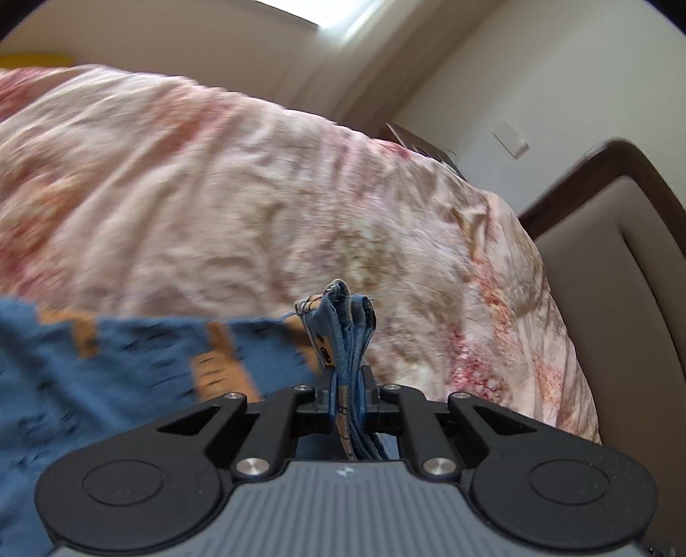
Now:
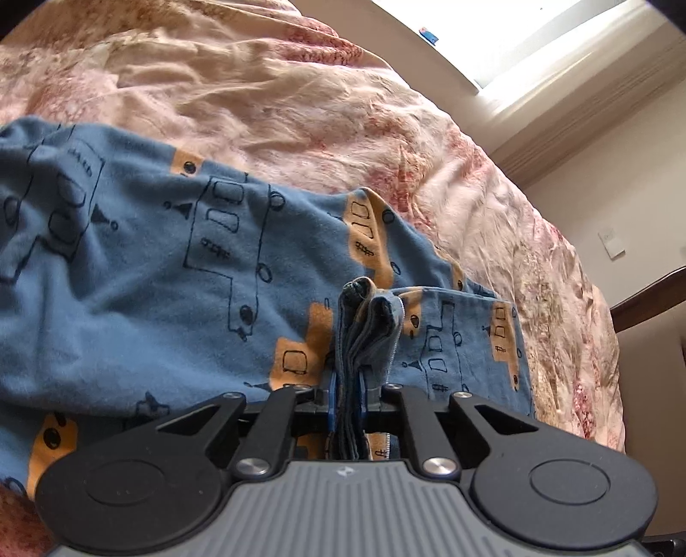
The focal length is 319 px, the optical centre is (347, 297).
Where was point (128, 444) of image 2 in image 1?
on the gripper
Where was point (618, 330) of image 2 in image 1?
[538, 235]
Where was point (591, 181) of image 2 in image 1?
[474, 80]
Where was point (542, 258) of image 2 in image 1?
[353, 196]
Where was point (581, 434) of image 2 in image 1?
hidden
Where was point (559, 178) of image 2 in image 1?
[437, 87]
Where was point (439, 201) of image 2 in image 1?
[84, 225]
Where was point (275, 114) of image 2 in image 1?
out of view
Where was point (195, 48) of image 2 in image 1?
out of view
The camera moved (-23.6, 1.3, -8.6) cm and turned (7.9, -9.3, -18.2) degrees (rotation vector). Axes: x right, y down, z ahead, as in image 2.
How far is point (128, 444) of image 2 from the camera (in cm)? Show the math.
Match in image 1: it moves with the camera, so can't triangulate
Depth by eye ≈ 5.9 cm
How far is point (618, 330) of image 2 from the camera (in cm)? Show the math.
Match in image 1: (538, 235)
Lens distortion: too large to triangulate
Depth by eye ≈ 81.2 cm
